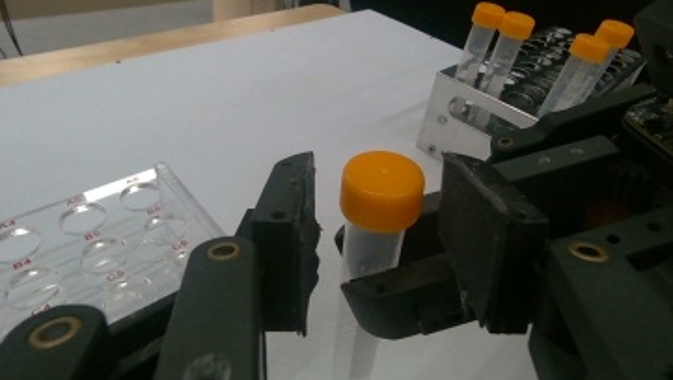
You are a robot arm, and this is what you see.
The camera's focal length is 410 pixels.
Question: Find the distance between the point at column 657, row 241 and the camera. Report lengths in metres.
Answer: Estimated at 0.097 m.

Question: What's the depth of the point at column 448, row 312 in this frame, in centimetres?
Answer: Estimated at 11.3 cm.

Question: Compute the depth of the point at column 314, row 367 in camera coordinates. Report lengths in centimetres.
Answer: About 20.5 cm from the camera.

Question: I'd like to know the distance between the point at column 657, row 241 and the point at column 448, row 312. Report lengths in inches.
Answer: roughly 2.1 in

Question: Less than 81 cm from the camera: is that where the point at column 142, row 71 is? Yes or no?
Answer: Yes

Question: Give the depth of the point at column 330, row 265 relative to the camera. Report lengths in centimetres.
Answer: That's 25.4 cm.

